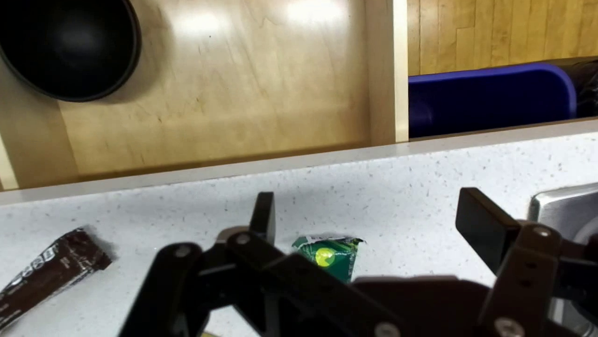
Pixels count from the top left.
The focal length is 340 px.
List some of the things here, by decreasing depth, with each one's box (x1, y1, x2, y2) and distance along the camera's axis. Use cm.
1. blue plastic bin: [409, 63, 576, 138], 64.3 cm
2. wooden drawer: [0, 0, 408, 189], 37.7 cm
3. black bowl: [0, 0, 141, 102], 34.3 cm
4. stainless steel sink: [528, 183, 598, 337], 27.3 cm
5. green snack packet: [292, 236, 363, 283], 24.8 cm
6. brown snack bar wrapper: [0, 228, 112, 330], 23.5 cm

